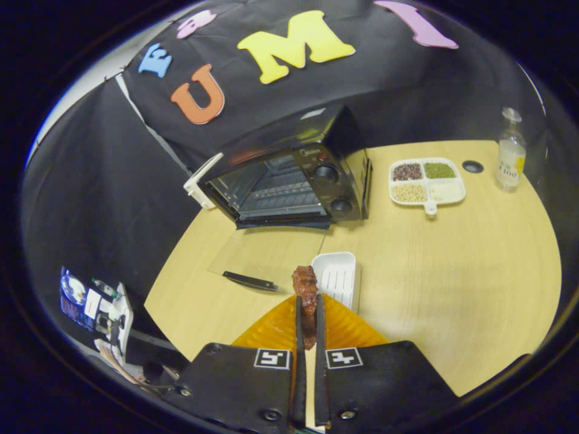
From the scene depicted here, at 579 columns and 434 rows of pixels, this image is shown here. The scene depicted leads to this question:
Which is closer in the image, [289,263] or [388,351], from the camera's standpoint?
[388,351]

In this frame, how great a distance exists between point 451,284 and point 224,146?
94.3 centimetres

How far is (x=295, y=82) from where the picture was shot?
0.497m

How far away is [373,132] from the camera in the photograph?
54.5cm

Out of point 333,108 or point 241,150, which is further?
point 241,150

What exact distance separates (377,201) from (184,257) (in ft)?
2.118

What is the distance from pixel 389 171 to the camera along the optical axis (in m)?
0.404

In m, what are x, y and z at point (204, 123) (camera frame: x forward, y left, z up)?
(0.723, 0.403, 0.487)

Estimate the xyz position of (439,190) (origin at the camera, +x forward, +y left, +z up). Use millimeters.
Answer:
(290, -289, 61)

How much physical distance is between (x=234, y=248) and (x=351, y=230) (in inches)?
12.08

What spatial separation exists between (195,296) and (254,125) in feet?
2.312

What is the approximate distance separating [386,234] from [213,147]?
2.788 feet

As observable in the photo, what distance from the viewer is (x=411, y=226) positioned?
0.292 m

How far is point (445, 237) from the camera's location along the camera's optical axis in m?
0.239

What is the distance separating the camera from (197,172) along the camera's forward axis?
2.493 ft

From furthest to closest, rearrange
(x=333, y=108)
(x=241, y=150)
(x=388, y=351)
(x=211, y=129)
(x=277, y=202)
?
(x=211, y=129)
(x=277, y=202)
(x=241, y=150)
(x=333, y=108)
(x=388, y=351)

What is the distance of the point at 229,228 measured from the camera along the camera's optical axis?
0.585 m

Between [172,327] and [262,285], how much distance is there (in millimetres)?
366

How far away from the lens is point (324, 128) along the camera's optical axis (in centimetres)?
26.6

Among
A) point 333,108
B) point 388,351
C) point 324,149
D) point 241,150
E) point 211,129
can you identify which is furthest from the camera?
point 211,129

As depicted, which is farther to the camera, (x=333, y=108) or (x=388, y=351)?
(x=333, y=108)

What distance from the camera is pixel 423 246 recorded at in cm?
25.5

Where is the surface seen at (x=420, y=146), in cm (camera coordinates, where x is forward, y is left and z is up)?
(43.2, -37.2, 24.0)
